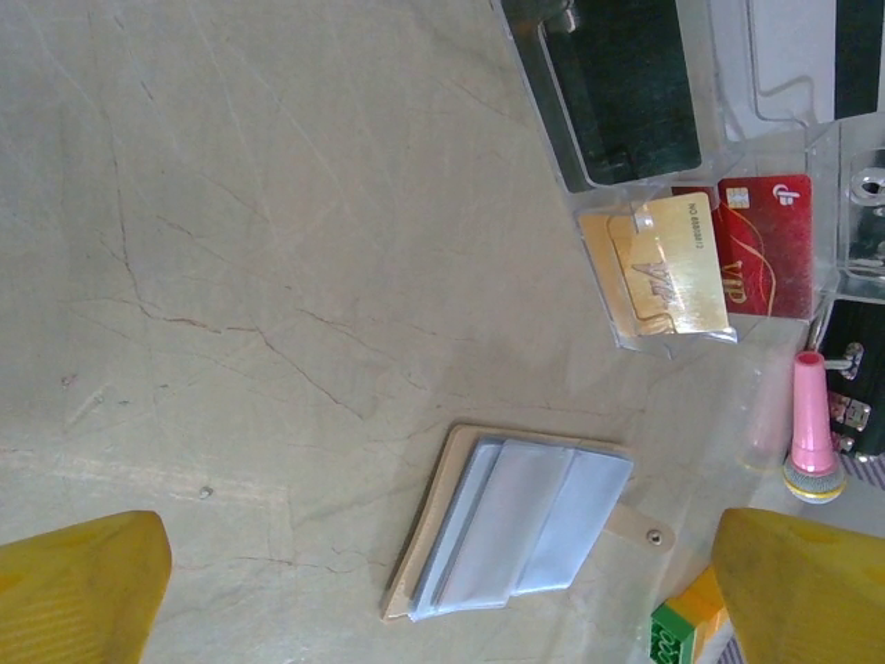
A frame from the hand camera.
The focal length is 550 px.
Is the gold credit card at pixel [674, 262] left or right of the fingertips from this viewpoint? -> Right
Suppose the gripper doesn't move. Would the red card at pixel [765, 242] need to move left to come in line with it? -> Yes
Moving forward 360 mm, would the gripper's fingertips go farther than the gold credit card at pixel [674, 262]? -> Yes
